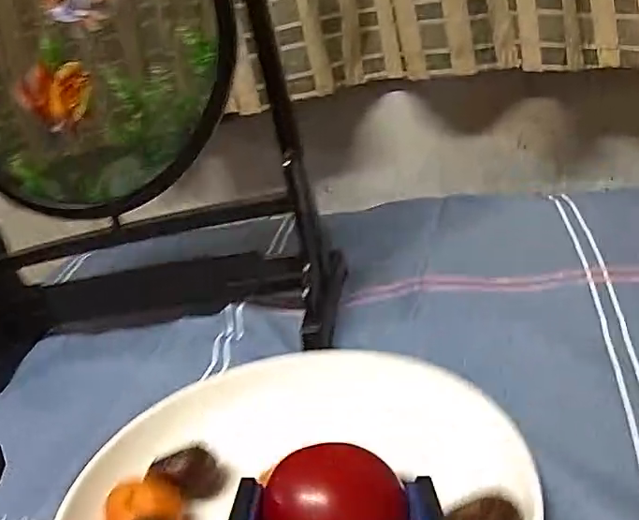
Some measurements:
checking depth order, the point at (147, 400) or the point at (261, 418) nearer the camera? Answer in a sentence.
The point at (261, 418) sits closer.
Is it more than 50 centimetres from the camera to the plate @ (395, 393)? Write 1 for yes and 0 for no.
0
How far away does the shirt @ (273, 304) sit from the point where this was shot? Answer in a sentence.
I can't tell, because I don't see any shirt.
Measured from the camera, is the point at (520, 124) farther than the point at (197, 199)? Write 1 for yes and 0 for no.
0
